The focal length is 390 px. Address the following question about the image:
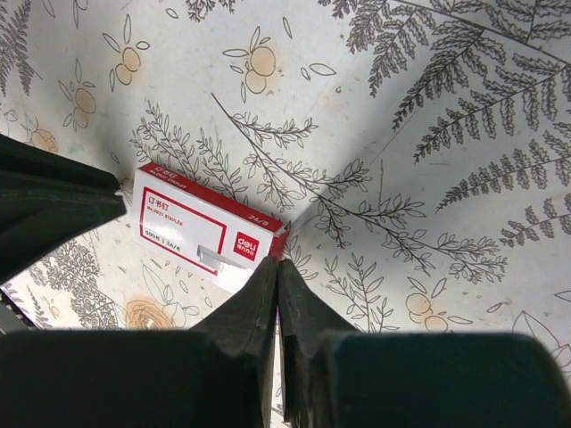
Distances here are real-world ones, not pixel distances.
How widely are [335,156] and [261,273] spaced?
0.160ft

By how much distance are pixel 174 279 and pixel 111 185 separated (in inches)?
2.21

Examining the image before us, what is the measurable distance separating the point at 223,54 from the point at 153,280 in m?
0.124

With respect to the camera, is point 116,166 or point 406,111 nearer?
point 406,111

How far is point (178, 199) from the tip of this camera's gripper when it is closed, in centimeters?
5.0

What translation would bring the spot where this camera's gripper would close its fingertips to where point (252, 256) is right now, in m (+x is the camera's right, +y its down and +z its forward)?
(-0.010, -0.003, 0.005)

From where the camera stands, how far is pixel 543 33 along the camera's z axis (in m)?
0.101

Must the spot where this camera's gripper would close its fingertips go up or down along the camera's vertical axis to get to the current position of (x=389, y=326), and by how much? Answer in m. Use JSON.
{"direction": "down", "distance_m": 0.025}

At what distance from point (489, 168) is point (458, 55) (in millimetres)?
35

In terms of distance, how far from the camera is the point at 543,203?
115 millimetres

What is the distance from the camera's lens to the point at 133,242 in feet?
0.656

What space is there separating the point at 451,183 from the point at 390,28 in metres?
0.051

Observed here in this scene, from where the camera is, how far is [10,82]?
19.3cm

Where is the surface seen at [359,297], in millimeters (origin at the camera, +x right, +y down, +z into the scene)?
(30, 33, 155)

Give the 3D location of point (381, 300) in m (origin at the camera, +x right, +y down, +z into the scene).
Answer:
(0.037, 0.034, 0.151)

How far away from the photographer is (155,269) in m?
0.200

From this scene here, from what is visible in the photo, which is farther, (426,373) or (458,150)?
(458,150)

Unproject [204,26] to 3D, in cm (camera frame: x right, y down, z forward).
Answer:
(-2.9, -6.8, 13.8)

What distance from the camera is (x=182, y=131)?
16.0 centimetres

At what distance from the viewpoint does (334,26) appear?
121mm

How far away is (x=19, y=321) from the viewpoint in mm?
291

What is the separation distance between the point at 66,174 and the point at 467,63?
0.158m

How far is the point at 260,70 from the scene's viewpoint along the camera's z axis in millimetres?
136

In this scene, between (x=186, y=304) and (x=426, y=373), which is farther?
(x=186, y=304)

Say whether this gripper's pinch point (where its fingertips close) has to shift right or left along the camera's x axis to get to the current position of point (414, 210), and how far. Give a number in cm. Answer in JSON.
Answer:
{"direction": "right", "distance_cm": 4.7}

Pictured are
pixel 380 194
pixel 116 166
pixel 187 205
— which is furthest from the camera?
pixel 116 166

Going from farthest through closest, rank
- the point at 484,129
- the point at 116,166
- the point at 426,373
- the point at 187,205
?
the point at 116,166
the point at 187,205
the point at 484,129
the point at 426,373
